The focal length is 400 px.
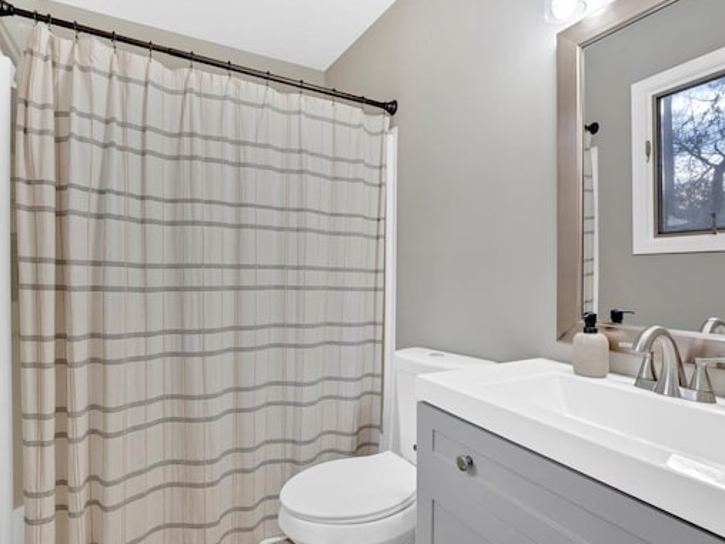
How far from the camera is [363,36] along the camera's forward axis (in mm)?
2302

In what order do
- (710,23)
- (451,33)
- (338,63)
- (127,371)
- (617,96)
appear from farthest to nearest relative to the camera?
1. (338,63)
2. (451,33)
3. (127,371)
4. (617,96)
5. (710,23)

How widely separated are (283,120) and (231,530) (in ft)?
5.92

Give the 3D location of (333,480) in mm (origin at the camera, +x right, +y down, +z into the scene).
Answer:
(-108, 739, 1413)

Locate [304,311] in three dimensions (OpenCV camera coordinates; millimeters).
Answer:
(-274, 187, 1860)

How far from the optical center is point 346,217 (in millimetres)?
1984

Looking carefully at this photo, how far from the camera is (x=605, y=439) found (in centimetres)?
71

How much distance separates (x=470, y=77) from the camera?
5.43 ft

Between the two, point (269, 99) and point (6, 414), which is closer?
point (6, 414)

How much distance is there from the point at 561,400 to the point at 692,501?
0.59m

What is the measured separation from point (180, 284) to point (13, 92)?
0.86 meters

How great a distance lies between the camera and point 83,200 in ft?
4.51

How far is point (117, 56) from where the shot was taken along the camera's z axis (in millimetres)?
1453

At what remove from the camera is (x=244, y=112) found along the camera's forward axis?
1.70 meters

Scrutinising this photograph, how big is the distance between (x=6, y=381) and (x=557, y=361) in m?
1.84

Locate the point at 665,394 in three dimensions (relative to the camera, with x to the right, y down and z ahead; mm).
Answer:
(699, 285, 970)

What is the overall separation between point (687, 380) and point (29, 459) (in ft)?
6.39

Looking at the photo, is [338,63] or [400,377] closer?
[400,377]

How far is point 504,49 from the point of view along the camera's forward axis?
1.52 metres

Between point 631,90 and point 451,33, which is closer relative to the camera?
point 631,90

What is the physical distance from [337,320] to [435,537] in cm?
107

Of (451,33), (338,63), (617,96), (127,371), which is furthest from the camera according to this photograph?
(338,63)

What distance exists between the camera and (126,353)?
1.45 m
